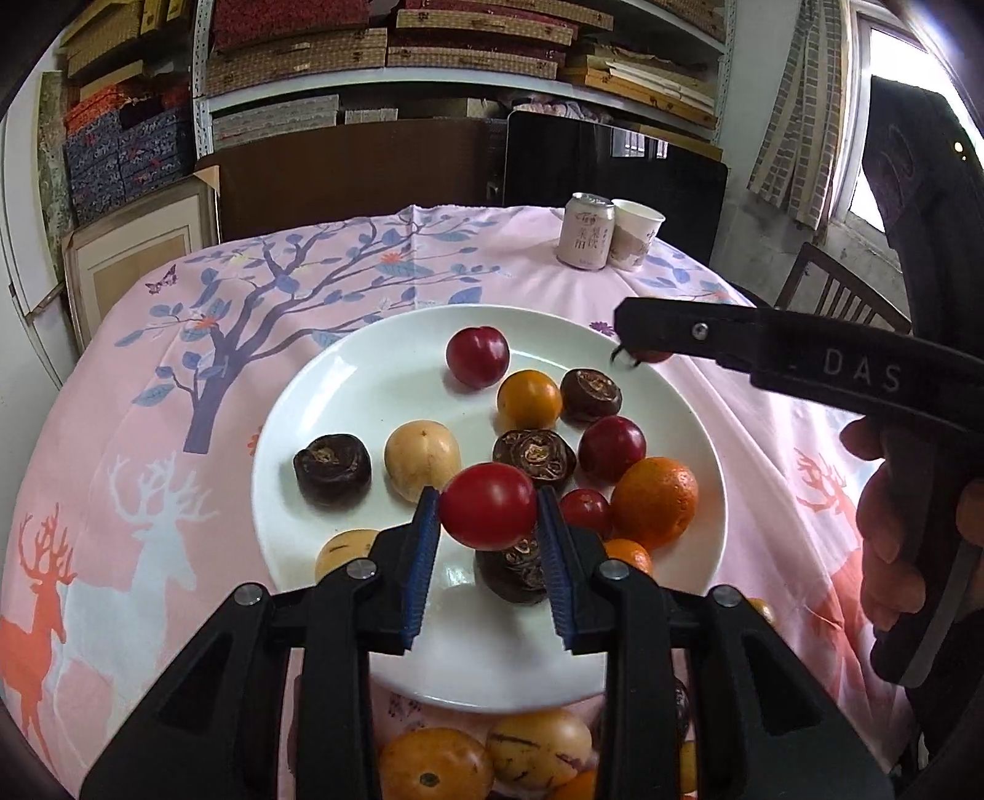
A grasp on the red plum seen at (488,504) requires a jaw opening of about one inch.
The depth of the pink tablecloth seen at (184,344) is eleven inches.
When the red plum seen at (488,504) and the plate seen at (320,394) are compared by distance to the camera, the closer is the red plum.
A straight line from the red plum seen at (488,504) to the pink tablecloth seen at (184,344) would be fourteen inches long.
